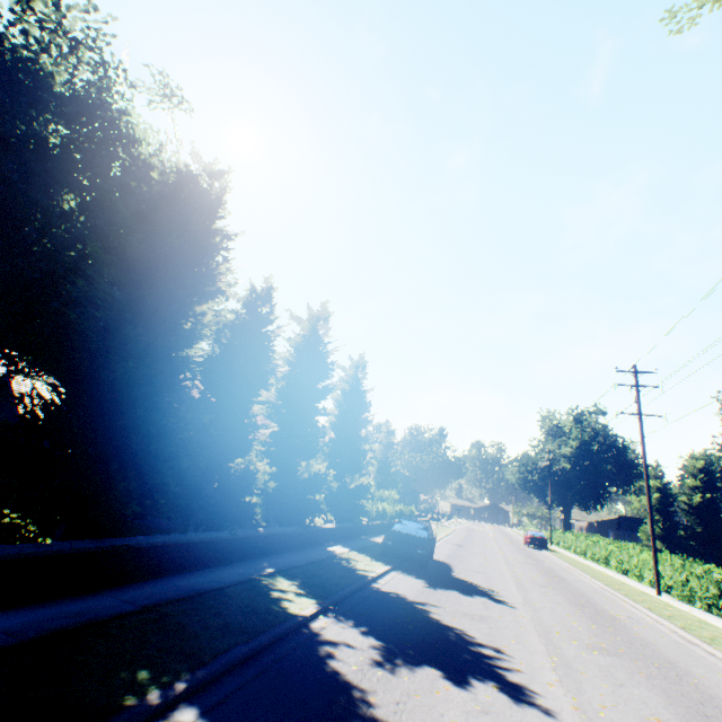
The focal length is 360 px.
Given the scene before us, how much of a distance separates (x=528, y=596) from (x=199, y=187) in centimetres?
1677

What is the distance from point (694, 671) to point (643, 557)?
1698cm

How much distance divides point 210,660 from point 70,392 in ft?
20.2

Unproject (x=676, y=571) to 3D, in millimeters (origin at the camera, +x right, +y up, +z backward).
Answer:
(15135, -10099, -17328)

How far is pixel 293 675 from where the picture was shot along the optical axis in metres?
4.87

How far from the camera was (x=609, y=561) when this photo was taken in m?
25.5

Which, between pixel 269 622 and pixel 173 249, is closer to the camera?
pixel 269 622

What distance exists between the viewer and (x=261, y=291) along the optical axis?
1304cm

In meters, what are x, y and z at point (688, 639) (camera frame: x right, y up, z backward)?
(9.40, -7.98, -10.36)

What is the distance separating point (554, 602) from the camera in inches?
480

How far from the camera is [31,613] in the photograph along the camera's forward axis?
510 centimetres

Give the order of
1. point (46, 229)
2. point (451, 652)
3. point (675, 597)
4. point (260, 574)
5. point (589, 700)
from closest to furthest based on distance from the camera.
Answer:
point (589, 700), point (451, 652), point (260, 574), point (46, 229), point (675, 597)

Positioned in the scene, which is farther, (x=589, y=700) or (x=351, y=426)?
(x=351, y=426)

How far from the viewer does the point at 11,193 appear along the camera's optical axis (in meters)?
10.2

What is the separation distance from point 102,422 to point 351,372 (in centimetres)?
1600

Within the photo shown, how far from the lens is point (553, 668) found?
6.57 meters

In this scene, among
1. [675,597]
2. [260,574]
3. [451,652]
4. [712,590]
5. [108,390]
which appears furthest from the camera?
[675,597]

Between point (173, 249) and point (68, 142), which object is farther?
point (68, 142)

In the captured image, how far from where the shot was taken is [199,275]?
9398 mm

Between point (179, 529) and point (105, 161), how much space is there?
44.9 ft

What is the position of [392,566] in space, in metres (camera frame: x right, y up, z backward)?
(1.14, -7.56, -13.26)

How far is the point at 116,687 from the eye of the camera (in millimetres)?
3795

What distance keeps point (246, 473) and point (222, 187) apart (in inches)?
336
